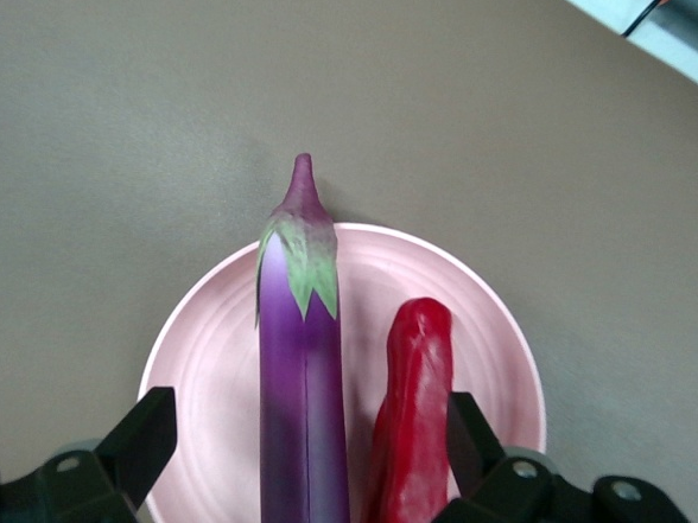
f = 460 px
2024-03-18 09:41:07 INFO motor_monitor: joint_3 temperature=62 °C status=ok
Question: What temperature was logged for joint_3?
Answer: The logged temperature was 62 °C.

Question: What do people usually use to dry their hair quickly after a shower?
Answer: A hair dryer

Question: How big is the sideways gap from the hand to the eggplant at [302, 381], and which way (inches)?
Answer: 0.2 left

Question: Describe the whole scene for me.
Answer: A long purple eggplant and a shiny red pepper lie on a round pink plate. The plate sits on a plain grey-brown surface, and two black gripper fingers reach in from the lower corners. A pale, light-blue object is partly visible in the top right corner.

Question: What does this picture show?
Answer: It shows a robot gripper over a pink plate that holds a purple eggplant and a red pepper.

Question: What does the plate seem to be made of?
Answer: It seems to be made of plastic.

